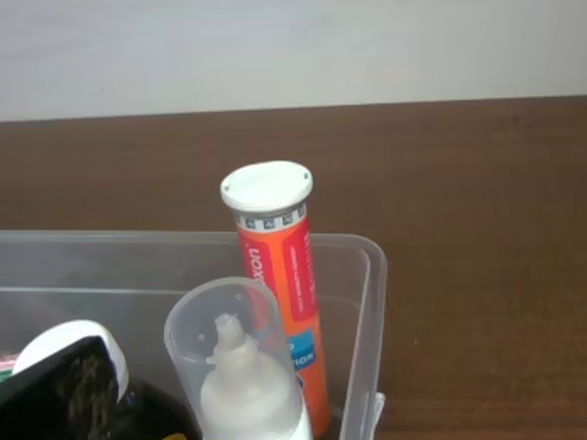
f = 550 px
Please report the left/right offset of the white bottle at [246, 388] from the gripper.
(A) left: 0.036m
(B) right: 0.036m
(A)
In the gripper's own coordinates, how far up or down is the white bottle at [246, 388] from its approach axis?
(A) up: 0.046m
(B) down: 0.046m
(B)
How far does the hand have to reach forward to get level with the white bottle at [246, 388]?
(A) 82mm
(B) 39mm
(B)
